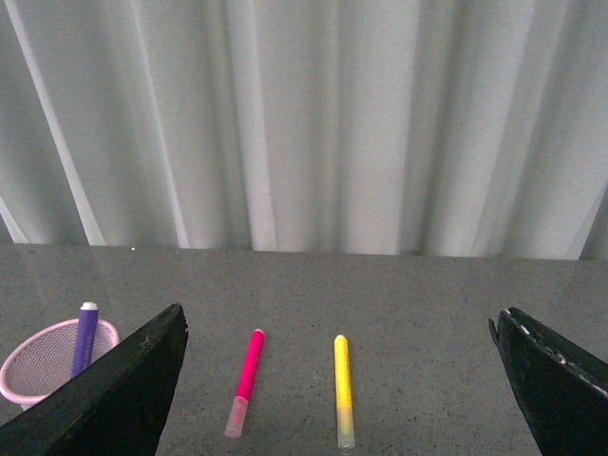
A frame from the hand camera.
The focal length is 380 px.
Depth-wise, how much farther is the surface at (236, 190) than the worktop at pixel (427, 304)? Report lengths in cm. 11.2 cm
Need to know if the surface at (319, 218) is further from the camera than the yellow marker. yes
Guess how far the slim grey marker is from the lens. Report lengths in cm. I don't see any slim grey marker in this image.
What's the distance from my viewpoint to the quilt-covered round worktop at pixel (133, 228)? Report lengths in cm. I'd need a view that shows the quilt-covered round worktop, and this one doesn't.
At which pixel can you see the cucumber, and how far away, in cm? I can't find the cucumber in this picture.
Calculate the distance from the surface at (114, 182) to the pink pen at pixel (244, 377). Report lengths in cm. 40.9 cm
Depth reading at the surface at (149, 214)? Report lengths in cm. 68.6 cm
